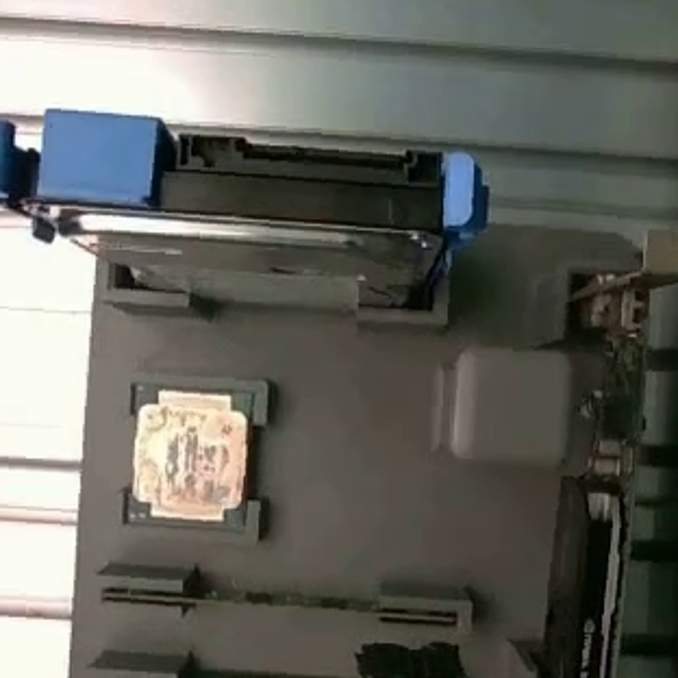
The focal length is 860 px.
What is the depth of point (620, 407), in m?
0.280
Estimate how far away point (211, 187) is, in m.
0.198
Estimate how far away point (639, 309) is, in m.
0.271
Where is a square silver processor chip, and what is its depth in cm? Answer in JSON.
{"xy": [192, 433], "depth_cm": 33.2}
